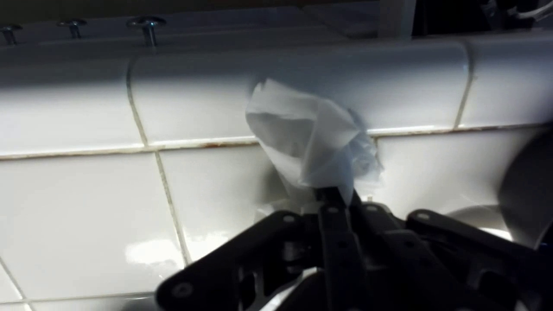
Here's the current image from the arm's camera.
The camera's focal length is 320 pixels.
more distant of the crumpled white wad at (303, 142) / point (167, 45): point (167, 45)
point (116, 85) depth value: 14.4 centimetres
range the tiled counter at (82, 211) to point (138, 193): 3.5 centimetres
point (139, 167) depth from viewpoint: 16.4 centimetres
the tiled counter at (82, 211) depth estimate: 17.6 centimetres
